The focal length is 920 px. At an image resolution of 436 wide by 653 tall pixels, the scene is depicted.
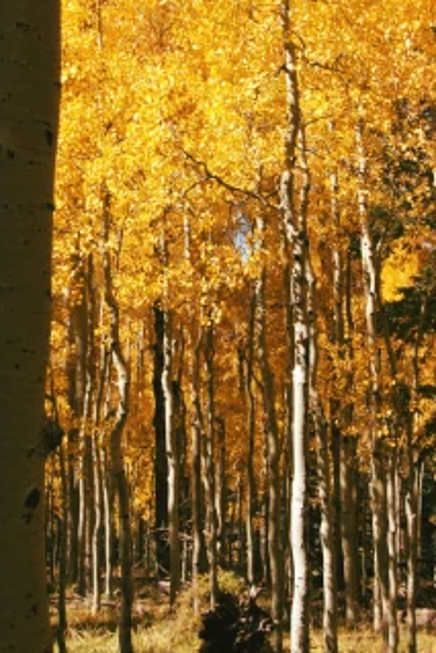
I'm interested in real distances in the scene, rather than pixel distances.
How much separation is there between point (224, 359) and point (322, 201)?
8.50 meters

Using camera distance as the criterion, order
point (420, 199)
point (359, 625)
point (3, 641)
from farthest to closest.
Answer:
point (359, 625), point (420, 199), point (3, 641)

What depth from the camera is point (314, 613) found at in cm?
1736

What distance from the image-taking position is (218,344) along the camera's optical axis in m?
20.8

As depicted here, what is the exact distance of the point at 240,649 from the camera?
27.5 ft

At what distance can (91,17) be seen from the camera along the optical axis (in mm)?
11506

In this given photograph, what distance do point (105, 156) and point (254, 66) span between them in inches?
82.8

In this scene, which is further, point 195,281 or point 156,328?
point 156,328

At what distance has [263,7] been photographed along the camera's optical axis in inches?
366

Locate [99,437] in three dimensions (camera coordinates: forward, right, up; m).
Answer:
(17.85, -2.27, -2.04)

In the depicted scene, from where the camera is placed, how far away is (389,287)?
1632 cm

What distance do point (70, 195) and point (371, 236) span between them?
3.86 meters

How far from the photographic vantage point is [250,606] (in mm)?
8581

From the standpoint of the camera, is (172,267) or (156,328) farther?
(156,328)

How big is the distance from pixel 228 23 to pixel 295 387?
12.6 ft

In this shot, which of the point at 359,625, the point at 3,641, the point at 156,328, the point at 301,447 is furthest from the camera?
the point at 156,328

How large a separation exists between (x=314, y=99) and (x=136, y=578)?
569 inches

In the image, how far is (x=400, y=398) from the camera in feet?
41.2

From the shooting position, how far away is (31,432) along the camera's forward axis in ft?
6.56

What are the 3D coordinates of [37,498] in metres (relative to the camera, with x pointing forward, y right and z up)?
(2.04, -0.39, -0.36)

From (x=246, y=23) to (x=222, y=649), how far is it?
19.6 ft

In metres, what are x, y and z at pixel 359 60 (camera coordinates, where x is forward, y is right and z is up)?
(9.70, 1.53, 2.87)

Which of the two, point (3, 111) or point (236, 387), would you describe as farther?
point (236, 387)
